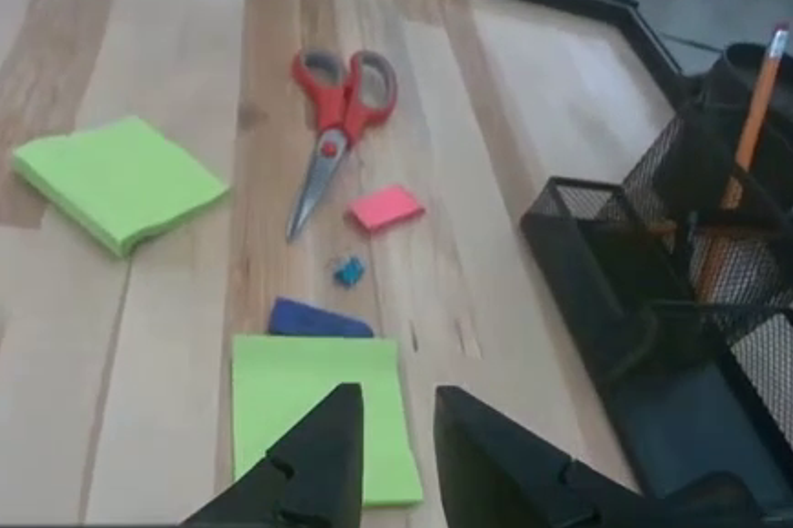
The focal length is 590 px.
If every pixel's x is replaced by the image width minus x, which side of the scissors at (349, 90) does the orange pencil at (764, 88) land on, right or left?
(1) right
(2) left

2

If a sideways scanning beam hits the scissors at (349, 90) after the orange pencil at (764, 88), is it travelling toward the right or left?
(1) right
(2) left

2

